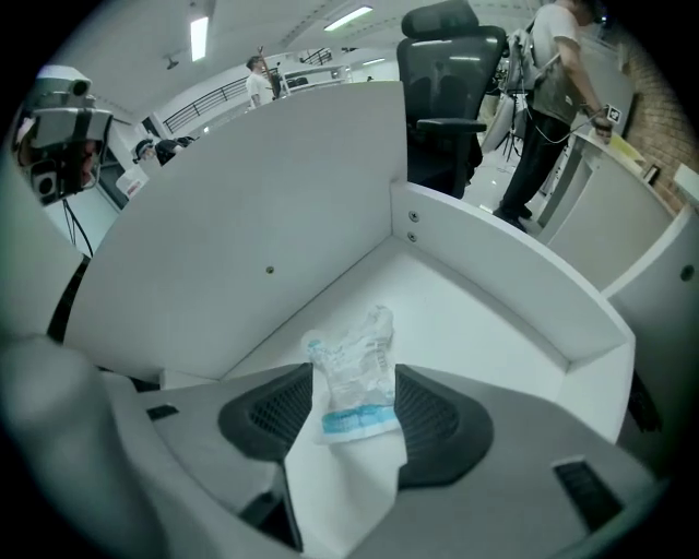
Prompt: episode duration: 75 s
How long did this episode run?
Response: The episode ran for 75 s.

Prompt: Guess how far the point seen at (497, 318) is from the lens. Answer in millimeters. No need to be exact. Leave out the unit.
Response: 152

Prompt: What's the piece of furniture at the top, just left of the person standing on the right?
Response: It's an office chair with a headrest and armrests.

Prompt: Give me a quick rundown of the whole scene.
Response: A wide-angle gripper camera looks down at a crumpled, mostly clear plastic packet on a white surface with raised panels around it. Behind the panels is a bright indoor workspace with a chair, ceiling lights and a brick wall on the right. A few people are in the background, one of them standing near the upper right.

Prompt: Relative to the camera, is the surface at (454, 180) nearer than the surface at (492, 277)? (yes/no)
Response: no

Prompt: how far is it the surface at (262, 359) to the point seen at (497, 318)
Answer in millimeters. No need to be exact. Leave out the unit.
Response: 268

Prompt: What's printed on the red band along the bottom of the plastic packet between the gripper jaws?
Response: The band along the bottom of the packet is blue, not red, and no print on it is readable.

